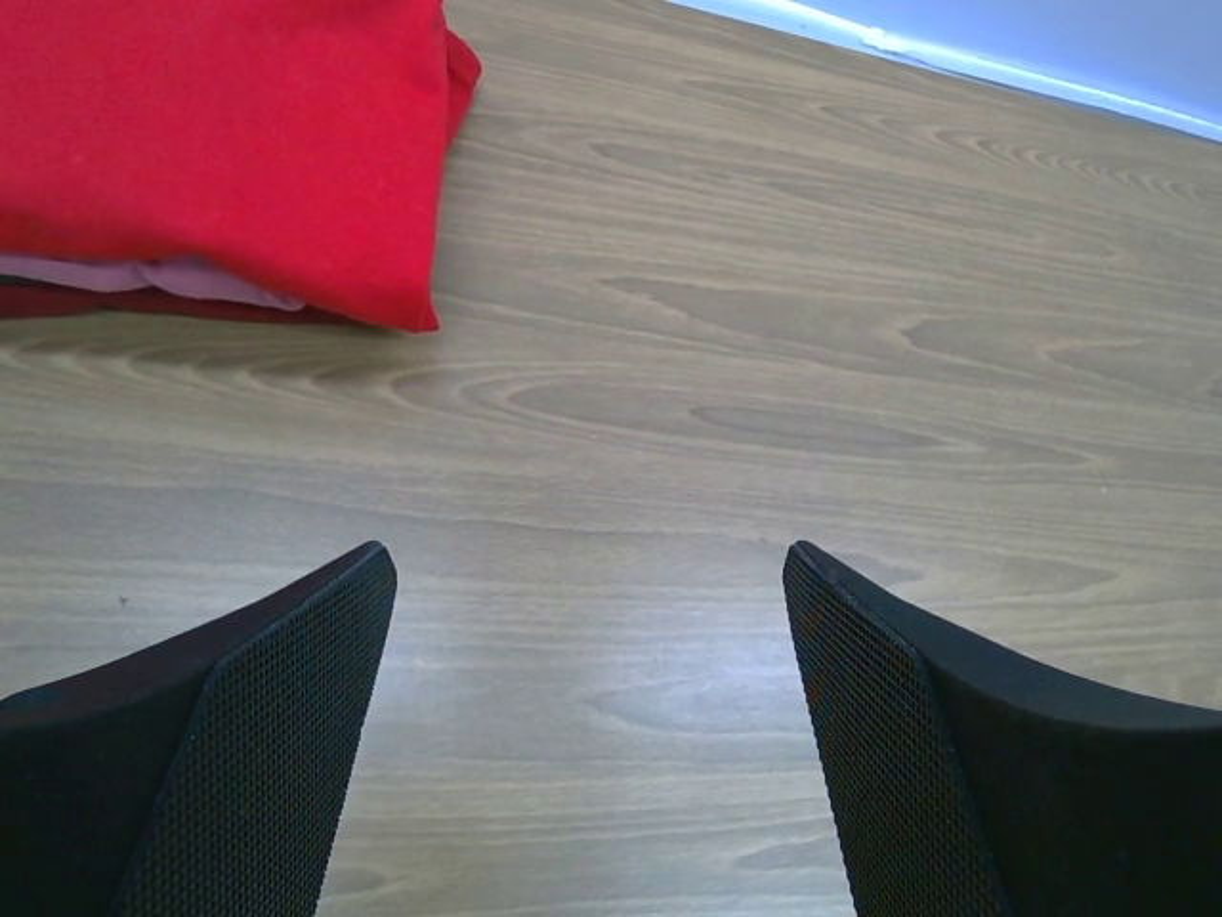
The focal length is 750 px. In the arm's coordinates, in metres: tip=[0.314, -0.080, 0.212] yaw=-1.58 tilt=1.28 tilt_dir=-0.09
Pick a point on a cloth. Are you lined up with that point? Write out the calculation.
Cloth: pixel (264, 138)
Spot straight below the gripper: (482, 680)
Error right in the picture ≈ -0.105 m
Error up in the picture ≈ 0.184 m
Picture right, in the arm's axes = (cos(yaw), sin(yaw)) = (cos(-1.58), sin(-1.58)) = (-0.009, -1.000)
Picture up, in the arm's axes = (-sin(yaw), cos(yaw)) = (1.000, -0.009)
Move = error right * picture right + error up * picture up = -0.105 * (-0.009, -1.000) + 0.184 * (1.000, -0.009) = (0.185, 0.103) m
Goal = tip + move = (0.314, -0.080) + (0.185, 0.103) = (0.499, 0.023) m
Length of the move = sqrt(0.185^2 + 0.103^2) = 0.212 m
Lined up (within 0.02 m)? 0.212 >= 0.02, so no
